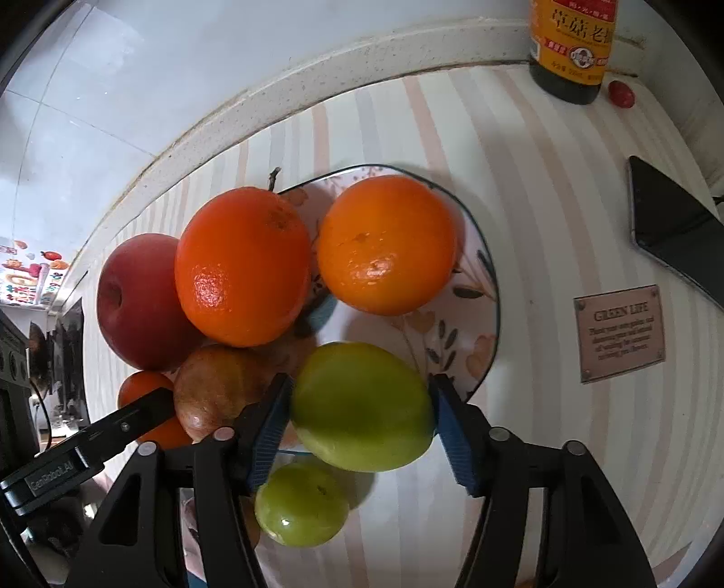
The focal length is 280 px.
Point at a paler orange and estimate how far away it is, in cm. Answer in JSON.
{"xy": [386, 244], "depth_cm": 10.0}
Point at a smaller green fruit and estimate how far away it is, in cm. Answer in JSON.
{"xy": [302, 503], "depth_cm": 11.9}
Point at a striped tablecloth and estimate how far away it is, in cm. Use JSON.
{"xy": [565, 225], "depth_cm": 12.5}
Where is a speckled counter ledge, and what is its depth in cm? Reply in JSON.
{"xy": [316, 76], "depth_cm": 17.2}
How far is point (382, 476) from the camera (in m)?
0.146
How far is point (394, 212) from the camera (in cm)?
9.9
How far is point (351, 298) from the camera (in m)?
0.116
